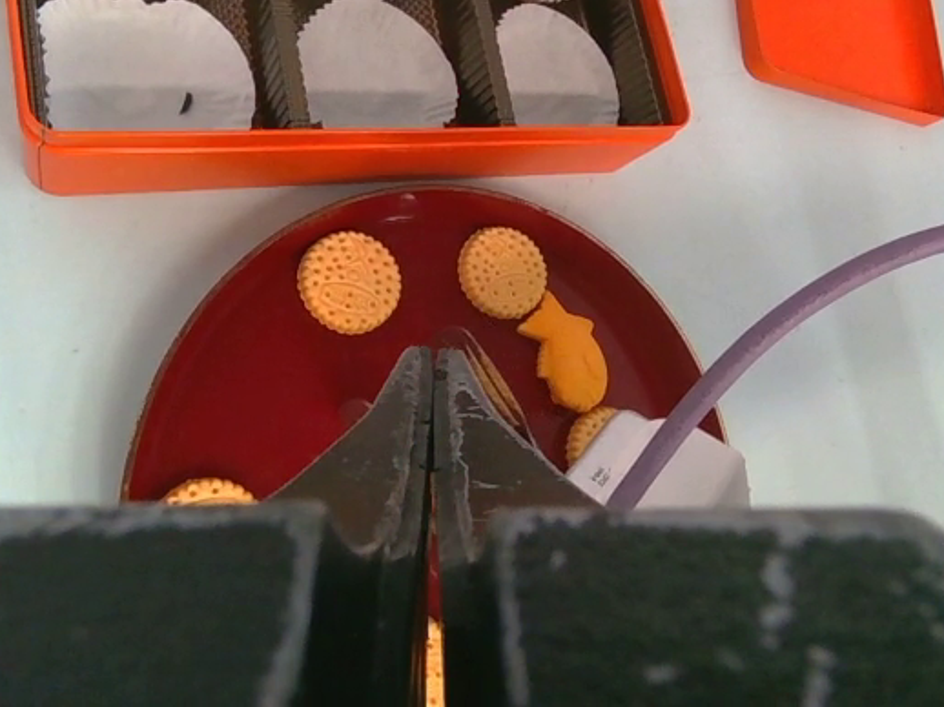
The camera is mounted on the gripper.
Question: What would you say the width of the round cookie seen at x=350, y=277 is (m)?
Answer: I'd put it at 0.05m.

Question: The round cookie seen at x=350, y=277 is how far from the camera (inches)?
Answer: 14in or so.

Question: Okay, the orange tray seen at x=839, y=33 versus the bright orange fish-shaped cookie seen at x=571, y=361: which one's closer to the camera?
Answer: The bright orange fish-shaped cookie is the nearer one.

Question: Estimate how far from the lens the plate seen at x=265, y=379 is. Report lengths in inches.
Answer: It's 13in away.

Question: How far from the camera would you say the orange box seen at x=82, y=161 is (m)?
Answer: 0.30m from the camera.

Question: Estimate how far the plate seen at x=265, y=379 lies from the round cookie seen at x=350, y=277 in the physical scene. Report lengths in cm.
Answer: roughly 6cm

